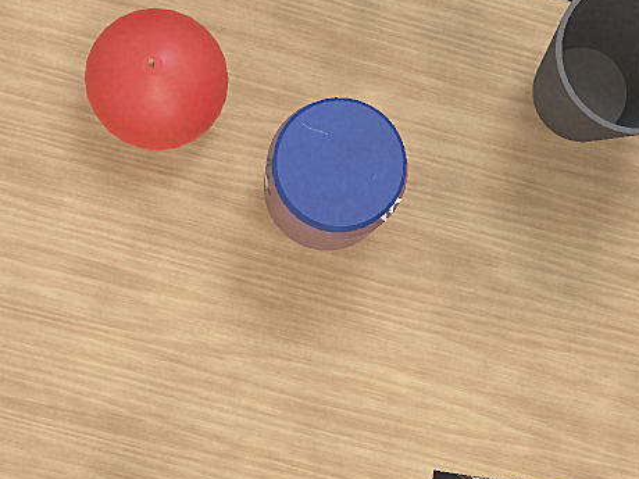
the jar at <334, 174> observed depth: 603mm
3D distance between the jar at <334, 174> and the cup at <625, 60>: 215mm
more distant: pixel <31, 15> or pixel <385, 121>: pixel <31, 15>
line length pixel <510, 79> to pixel <385, 121>: 146mm
